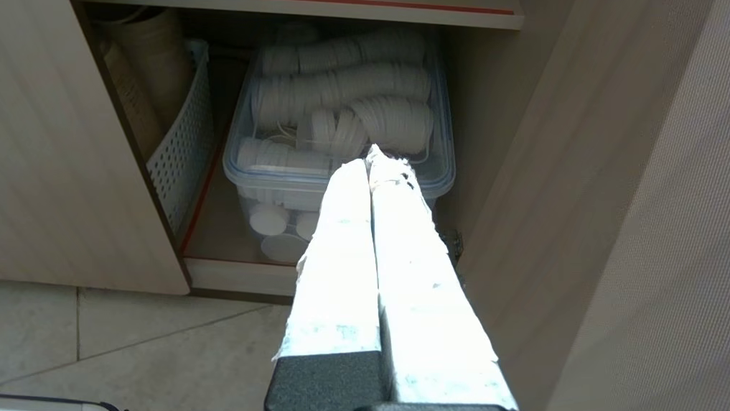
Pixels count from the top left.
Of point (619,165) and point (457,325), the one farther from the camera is point (619,165).
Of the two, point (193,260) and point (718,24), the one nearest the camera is point (718,24).
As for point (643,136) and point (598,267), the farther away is point (598,267).
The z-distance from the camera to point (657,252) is 28.4 centimeters.
